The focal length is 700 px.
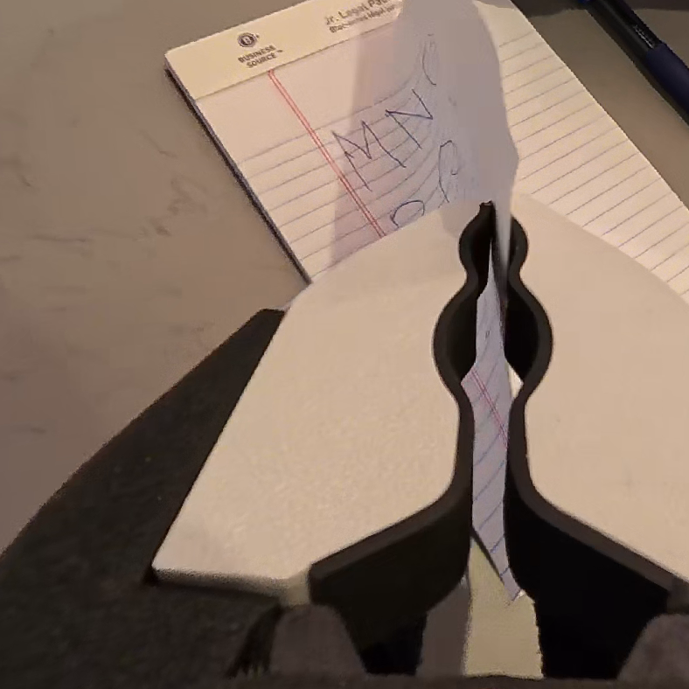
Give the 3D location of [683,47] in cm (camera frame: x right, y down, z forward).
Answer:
(14.1, -12.4, 25.5)

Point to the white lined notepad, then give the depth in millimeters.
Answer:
[615,162], 237 millimeters

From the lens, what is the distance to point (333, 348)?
0.093 metres

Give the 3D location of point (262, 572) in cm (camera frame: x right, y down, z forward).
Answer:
(-0.6, 2.0, 7.1)

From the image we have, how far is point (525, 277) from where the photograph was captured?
0.099 metres

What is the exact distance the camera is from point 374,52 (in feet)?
0.815

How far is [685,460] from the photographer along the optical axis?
0.072m

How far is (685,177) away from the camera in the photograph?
23.7cm

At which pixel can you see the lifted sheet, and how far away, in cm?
(461, 99), 13.1 cm

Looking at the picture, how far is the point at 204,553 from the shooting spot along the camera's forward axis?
0.240ft

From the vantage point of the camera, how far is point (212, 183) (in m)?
0.236

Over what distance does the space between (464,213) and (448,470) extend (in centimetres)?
5.4

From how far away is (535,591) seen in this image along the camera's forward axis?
0.255ft
